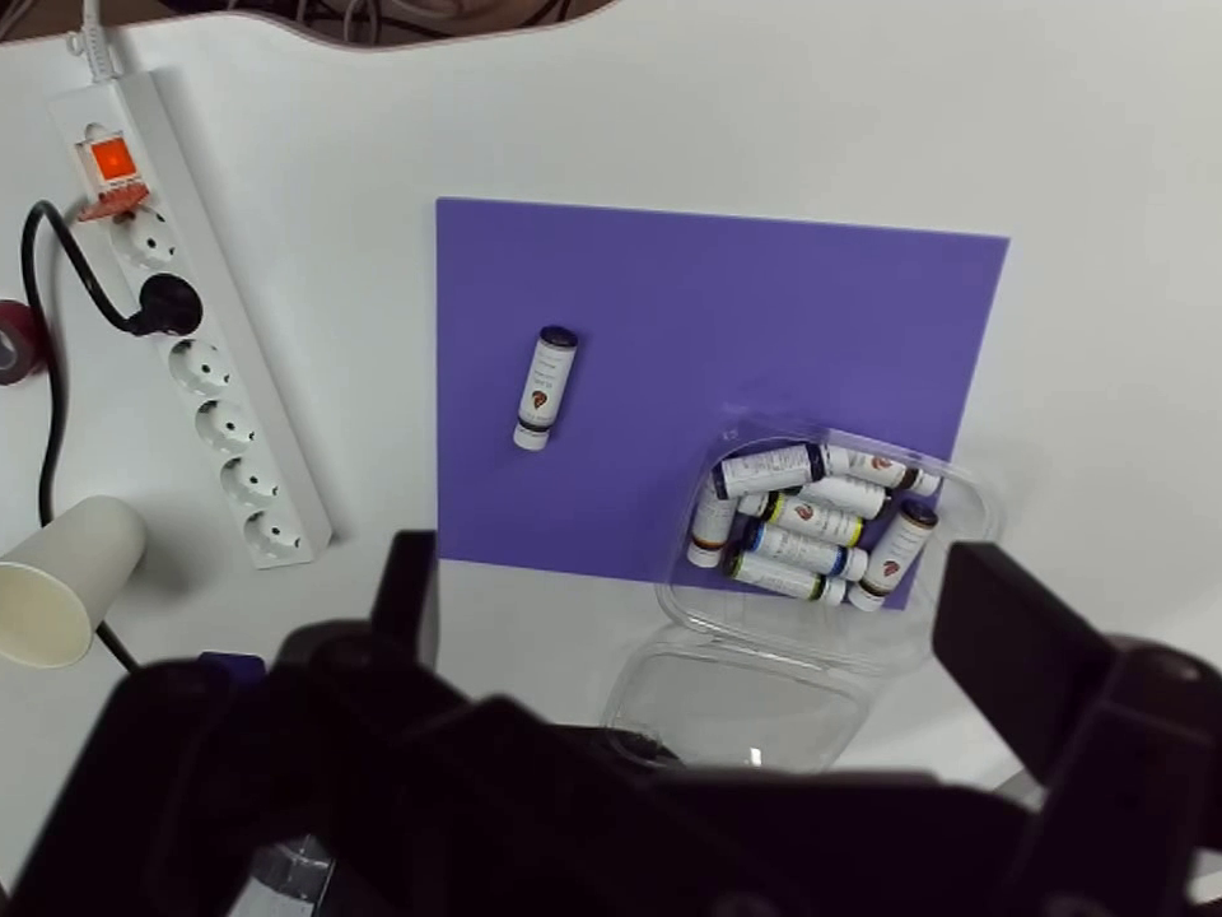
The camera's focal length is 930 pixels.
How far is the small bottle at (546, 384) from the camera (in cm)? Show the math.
Physical size ≈ 8.3 cm
Endpoints: (529, 450), (561, 328)
Size in the image = √((561 − 529)² + (450 − 328)²) = 126 px
Depth = focal length × physical size ÷ size in the image = 930 × 8.3 ÷ 126 = 61.3 cm
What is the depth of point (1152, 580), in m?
0.611
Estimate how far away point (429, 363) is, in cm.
60.5
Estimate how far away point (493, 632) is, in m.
0.703
